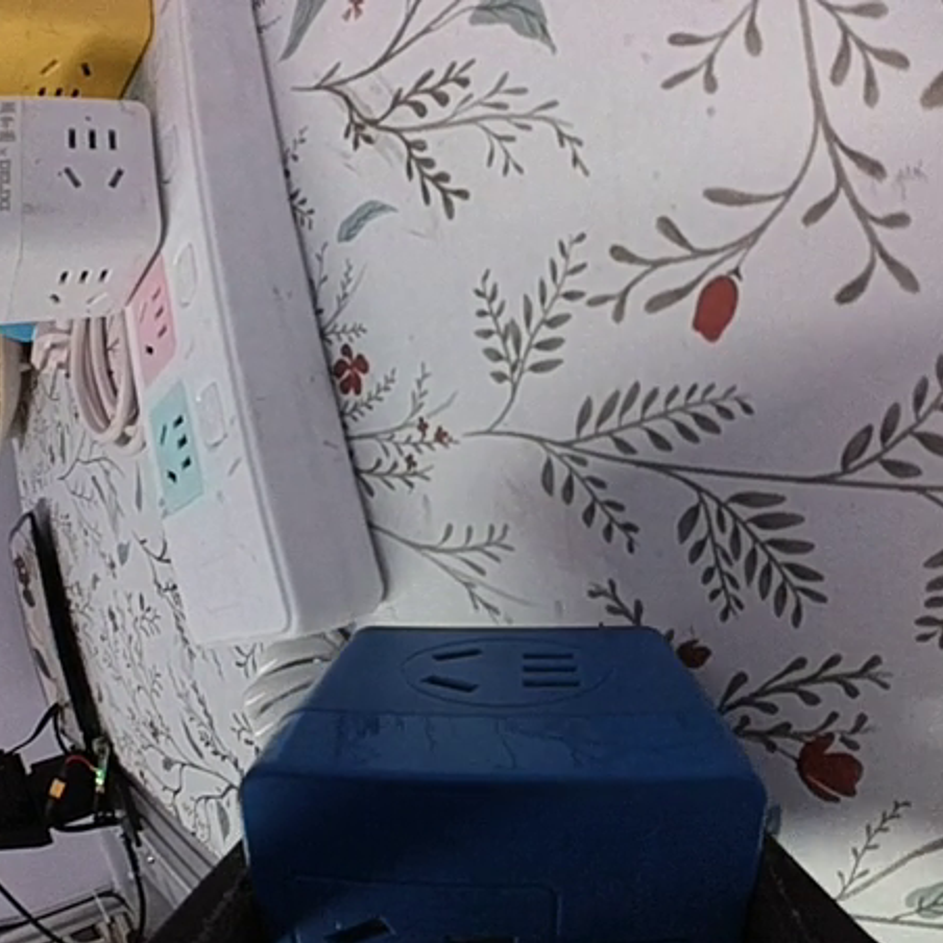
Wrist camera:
**With only the camera's flash as light, would the blue cube at pixel column 503, row 793 receive less flash light than the strip?**
no

**If you push the strip sideways from its left side, as seen from the camera, does it move toward the gripper or away from the gripper?**
toward the gripper

**In the camera's view, should the gripper head right or left to get from the blue cube at pixel column 503, row 793 to the strip?**
left

**Does reaching the strip with the camera take a longer move than reaching the blue cube at pixel column 503, row 793?**
yes

